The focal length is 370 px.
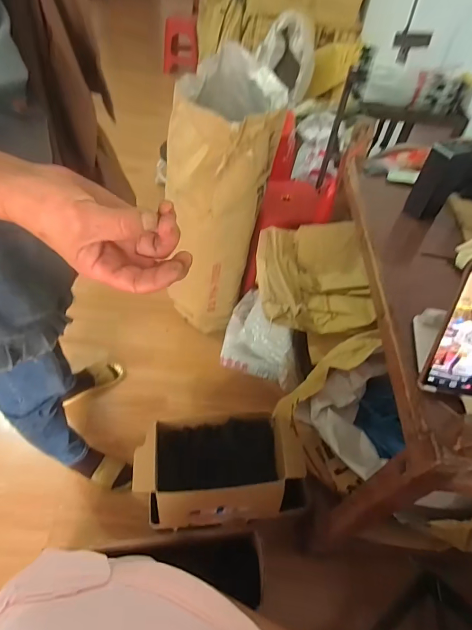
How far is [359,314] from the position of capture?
3.133 feet

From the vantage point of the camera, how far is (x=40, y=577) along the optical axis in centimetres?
20.5

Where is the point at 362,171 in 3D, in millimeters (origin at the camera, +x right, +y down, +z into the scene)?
(288, -324, 896)

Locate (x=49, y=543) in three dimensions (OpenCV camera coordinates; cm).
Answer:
(-50.8, 62.3, 93.4)

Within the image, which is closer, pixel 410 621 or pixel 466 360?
pixel 466 360

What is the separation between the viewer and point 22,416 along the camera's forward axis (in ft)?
2.537

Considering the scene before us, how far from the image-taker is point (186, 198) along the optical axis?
1.052 m

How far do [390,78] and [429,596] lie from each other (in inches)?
56.59

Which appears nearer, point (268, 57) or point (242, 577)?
point (242, 577)

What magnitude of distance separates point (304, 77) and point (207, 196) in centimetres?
171.1

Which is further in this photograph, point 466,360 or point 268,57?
point 268,57

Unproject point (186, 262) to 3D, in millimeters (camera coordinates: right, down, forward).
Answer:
(-41, -41, 303)

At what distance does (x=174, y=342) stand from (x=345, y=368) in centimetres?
82.7

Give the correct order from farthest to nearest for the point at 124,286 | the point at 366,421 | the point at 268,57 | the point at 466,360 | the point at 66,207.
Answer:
the point at 268,57
the point at 366,421
the point at 466,360
the point at 124,286
the point at 66,207

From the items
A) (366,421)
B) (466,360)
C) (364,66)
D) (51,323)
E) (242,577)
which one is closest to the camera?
(466,360)

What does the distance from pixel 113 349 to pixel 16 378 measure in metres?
0.725

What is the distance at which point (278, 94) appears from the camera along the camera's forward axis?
1119 millimetres

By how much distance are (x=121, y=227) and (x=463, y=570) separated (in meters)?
1.180

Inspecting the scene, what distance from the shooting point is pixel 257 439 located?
0.710m

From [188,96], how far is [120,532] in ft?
3.899

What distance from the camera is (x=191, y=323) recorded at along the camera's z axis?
1.484 metres

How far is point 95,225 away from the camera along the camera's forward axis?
27.5 centimetres

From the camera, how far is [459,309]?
1.508ft
